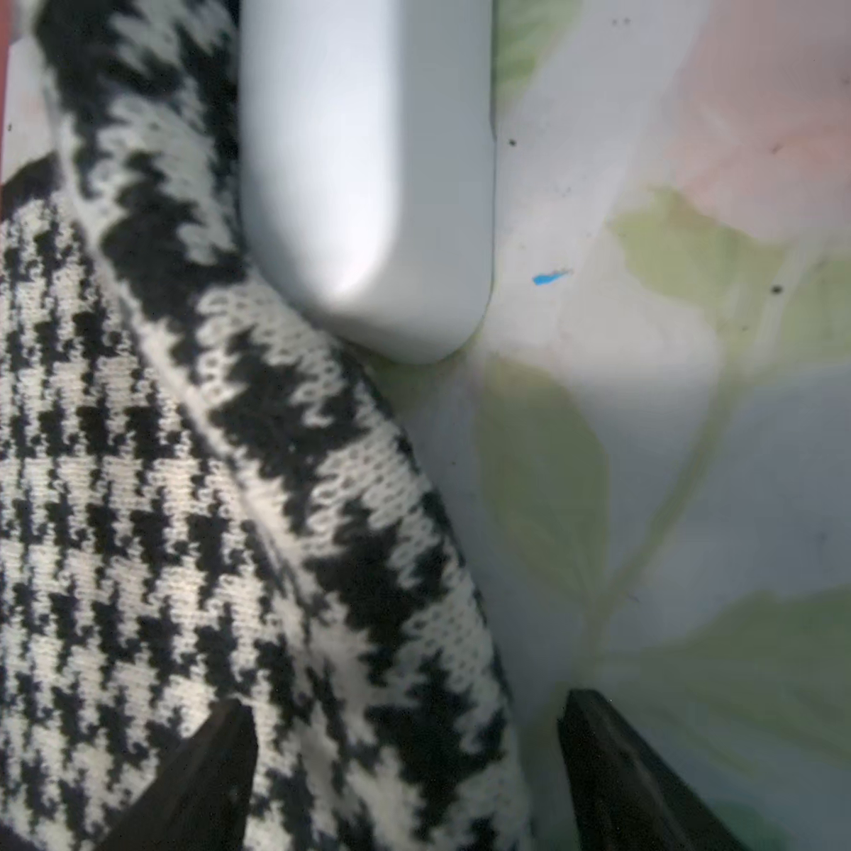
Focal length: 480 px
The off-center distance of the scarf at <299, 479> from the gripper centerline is 1.4 cm to the left.
